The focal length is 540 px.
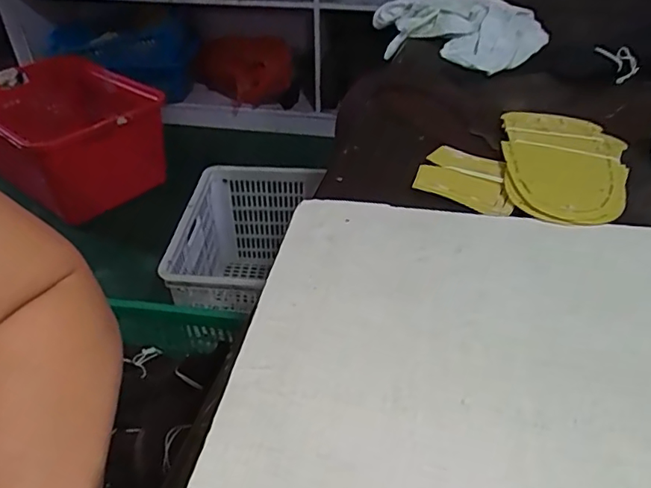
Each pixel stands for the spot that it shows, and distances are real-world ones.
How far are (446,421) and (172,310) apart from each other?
2.681 ft

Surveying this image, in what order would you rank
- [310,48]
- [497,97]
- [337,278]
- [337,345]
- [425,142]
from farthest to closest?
[310,48], [497,97], [425,142], [337,278], [337,345]

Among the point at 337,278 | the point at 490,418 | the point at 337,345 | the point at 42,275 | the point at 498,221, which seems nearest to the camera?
the point at 42,275

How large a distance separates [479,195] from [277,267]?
0.608 ft

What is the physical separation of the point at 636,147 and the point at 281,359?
410mm

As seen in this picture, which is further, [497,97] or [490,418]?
[497,97]

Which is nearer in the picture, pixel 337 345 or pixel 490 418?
pixel 490 418

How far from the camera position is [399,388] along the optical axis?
30.2cm

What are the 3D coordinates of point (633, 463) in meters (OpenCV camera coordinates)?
(0.150, 0.107, 0.265)

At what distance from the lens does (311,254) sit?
39.0cm

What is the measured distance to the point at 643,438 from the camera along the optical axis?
276mm

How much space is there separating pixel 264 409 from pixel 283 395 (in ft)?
0.042

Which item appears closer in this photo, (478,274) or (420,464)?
(420,464)

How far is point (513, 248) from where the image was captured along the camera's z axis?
395mm

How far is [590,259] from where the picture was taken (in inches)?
15.14

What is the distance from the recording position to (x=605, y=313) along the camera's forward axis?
0.342 metres

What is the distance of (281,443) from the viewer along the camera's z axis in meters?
0.271

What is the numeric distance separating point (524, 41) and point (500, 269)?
0.501 m

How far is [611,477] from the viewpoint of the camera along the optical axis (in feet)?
0.848

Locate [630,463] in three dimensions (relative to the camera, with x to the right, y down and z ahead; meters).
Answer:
(0.149, 0.107, 0.265)

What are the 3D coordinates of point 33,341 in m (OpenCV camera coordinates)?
(-0.132, 0.044, 0.245)

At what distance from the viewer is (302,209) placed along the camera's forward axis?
1.432 ft

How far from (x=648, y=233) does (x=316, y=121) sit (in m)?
1.821
